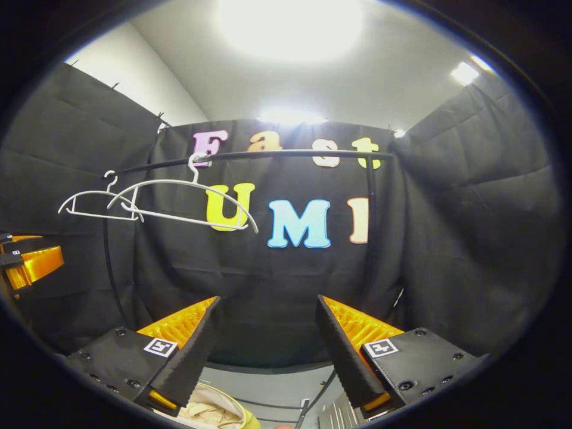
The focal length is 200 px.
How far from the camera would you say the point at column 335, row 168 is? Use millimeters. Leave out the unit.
1129
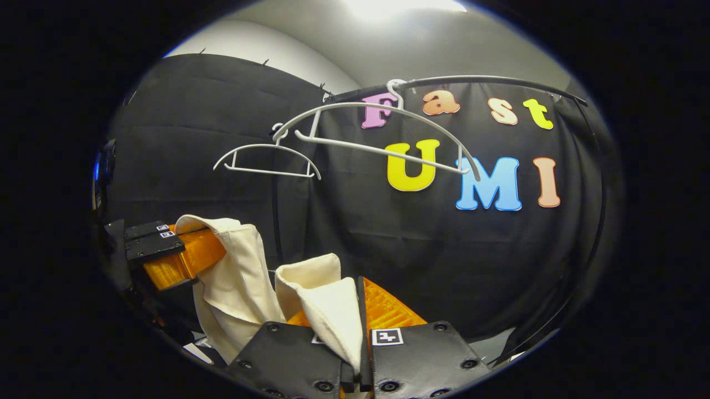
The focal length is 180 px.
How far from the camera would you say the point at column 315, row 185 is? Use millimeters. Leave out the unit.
1118
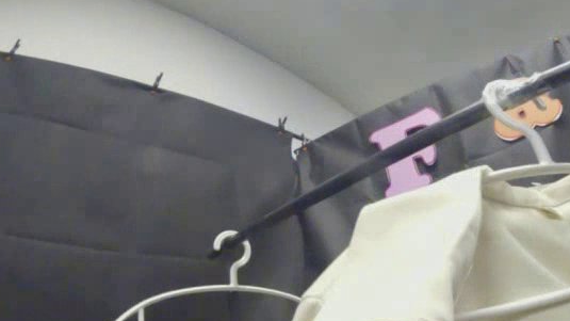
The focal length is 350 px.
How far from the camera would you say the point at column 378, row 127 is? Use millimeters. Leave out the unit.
1243
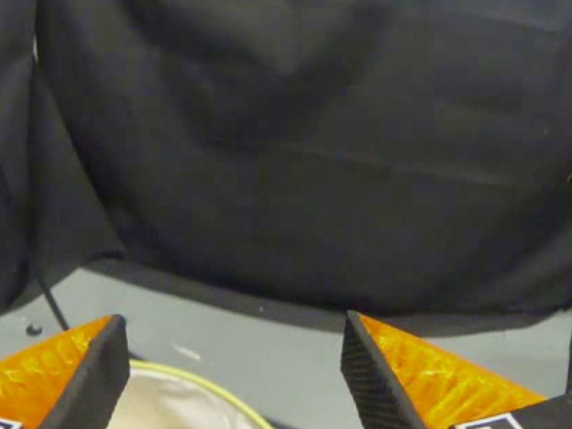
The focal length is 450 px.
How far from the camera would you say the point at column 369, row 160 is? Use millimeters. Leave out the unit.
911
